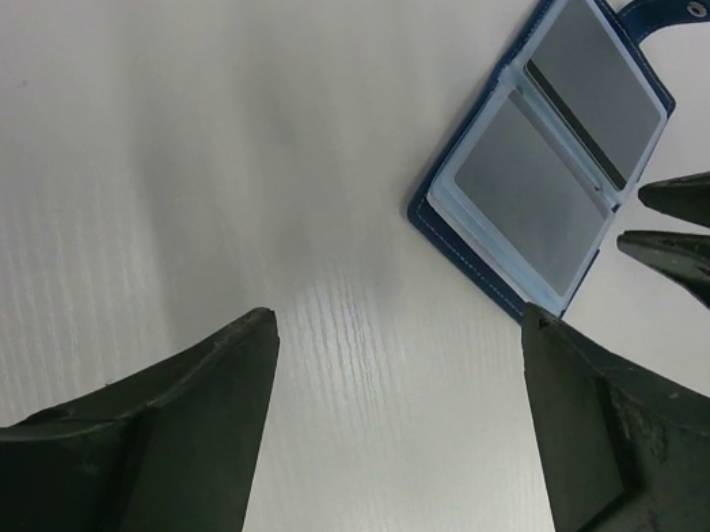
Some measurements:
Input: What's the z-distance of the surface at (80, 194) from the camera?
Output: Around 166 millimetres
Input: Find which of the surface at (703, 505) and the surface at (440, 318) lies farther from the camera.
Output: The surface at (440, 318)
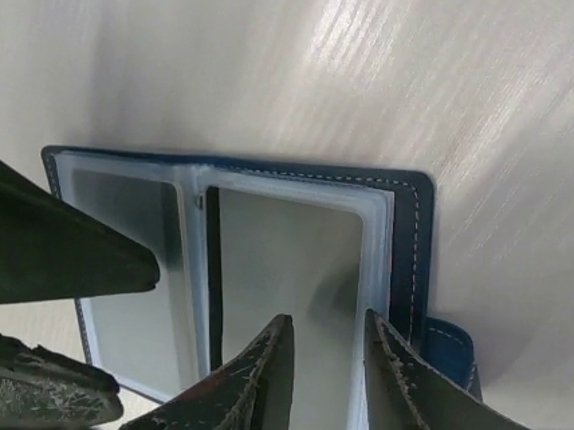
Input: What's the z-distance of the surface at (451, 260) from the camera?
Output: Around 133 millimetres
